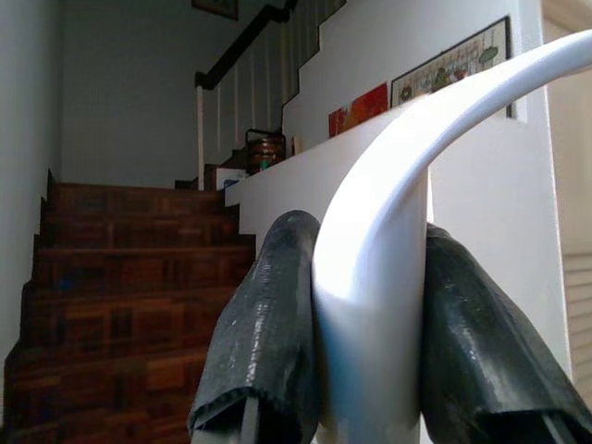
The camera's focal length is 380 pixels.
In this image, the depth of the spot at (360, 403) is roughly 6.4cm.
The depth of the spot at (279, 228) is 7.9cm.
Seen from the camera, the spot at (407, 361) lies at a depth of 6.4cm.
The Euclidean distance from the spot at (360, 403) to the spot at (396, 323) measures 1.6cm.
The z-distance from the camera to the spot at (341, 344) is 6.3cm.
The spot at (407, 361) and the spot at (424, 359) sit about 0.4cm from each other.
